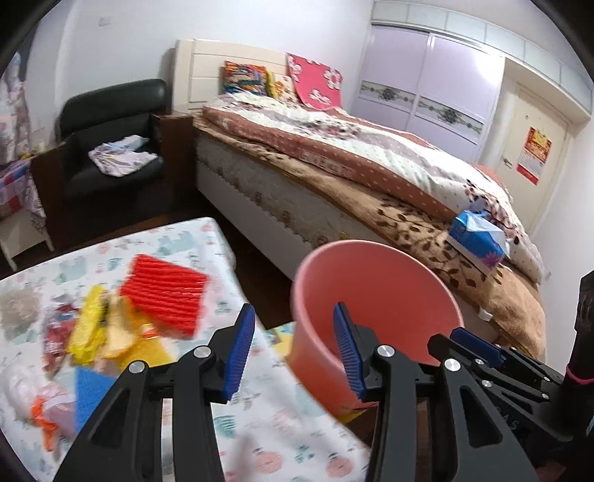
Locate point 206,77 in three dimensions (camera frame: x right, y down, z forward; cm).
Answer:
(-65.6, -129.0, 123.1)

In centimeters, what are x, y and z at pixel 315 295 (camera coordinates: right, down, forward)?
(2.7, 6.2, 31.5)

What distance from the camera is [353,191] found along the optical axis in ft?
1.790

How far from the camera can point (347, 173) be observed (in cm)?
56.6

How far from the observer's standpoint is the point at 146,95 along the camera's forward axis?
101.2cm

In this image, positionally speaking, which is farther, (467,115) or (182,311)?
(467,115)

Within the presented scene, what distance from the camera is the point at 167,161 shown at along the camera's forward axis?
0.966 meters

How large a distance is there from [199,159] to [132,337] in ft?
3.765

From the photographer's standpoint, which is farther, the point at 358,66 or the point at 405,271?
the point at 358,66

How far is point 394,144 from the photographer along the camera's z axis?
0.585 meters

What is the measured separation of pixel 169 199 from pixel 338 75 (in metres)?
2.303

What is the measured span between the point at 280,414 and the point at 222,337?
128 millimetres

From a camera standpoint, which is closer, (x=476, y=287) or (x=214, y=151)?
(x=476, y=287)

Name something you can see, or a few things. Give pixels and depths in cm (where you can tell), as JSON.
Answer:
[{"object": "red foam net", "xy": [163, 292]}, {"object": "bin", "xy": [375, 281], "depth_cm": 34.5}, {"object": "black armchair", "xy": [111, 136]}, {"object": "bed", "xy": [371, 174], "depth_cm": 52.8}, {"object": "blue foam net", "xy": [91, 393]}, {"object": "floral cloth", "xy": [178, 245], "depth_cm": 29.5}]

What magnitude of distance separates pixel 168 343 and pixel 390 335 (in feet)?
1.123

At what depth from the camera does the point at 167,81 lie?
3.705ft

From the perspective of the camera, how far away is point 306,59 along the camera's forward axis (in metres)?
1.673

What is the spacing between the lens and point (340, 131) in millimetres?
718
